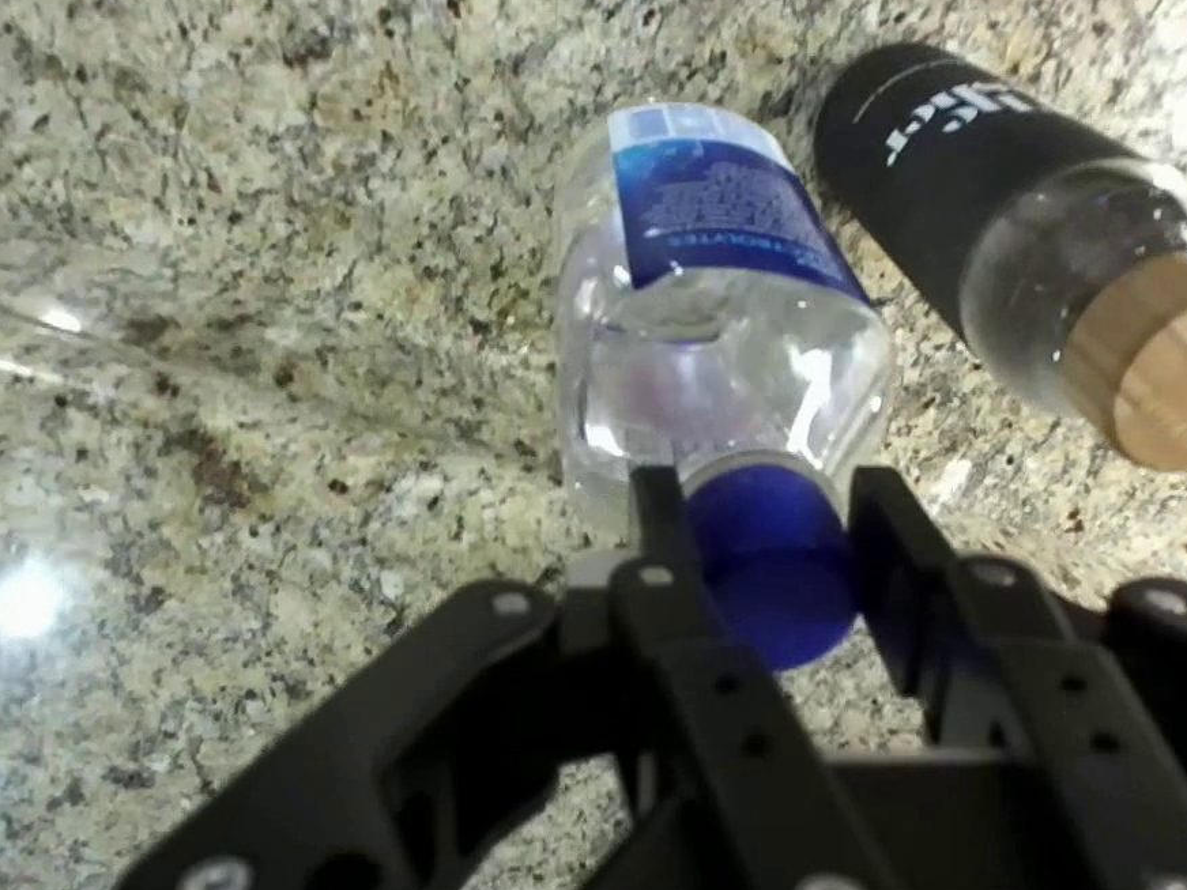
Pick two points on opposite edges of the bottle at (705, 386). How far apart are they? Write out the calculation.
Real span ≈ 6.6 cm
Endpoints: (558, 392), (888, 379)
Span in pixels = √((888 - 558)² + (392 - 379)²) = 330 px
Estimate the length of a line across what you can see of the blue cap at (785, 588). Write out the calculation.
Real span ≈ 3.4 cm
Endpoints: (745, 467), (810, 661)
Span in pixels = √((810 - 745)² + (661 - 467)²) = 205 px
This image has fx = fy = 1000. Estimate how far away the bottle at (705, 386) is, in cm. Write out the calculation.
Depth = focal length × real span / span in pixels = 1000 × 6.6 / 330 = 20.0 cm
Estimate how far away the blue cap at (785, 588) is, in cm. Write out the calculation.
Depth = focal length × real span / span in pixels = 1000 × 3.4 / 205 = 16.6 cm
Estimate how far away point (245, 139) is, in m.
0.409
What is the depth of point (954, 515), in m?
0.539
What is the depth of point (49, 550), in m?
0.368
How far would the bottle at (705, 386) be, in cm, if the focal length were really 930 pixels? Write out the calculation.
Depth = focal length × real span / span in pixels = 930 × 6.6 / 330 = 18.6 cm
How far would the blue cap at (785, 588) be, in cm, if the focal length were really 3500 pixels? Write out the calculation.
Depth = focal length × real span / span in pixels = 3500 × 3.4 / 205 = 58.0 cm
